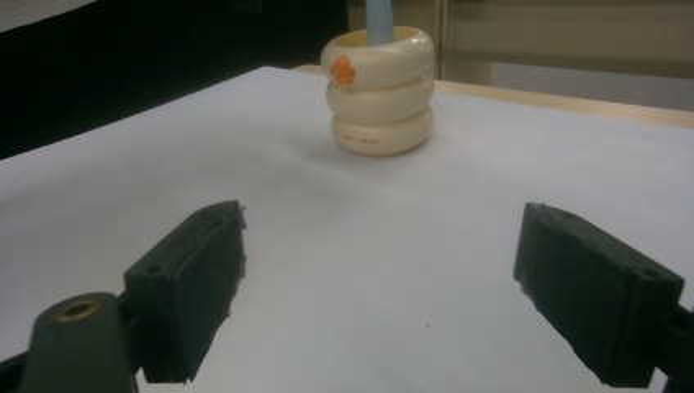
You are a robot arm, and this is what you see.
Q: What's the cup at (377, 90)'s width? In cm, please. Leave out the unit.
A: 9.4
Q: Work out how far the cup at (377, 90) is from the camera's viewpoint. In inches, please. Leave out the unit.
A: 11.9
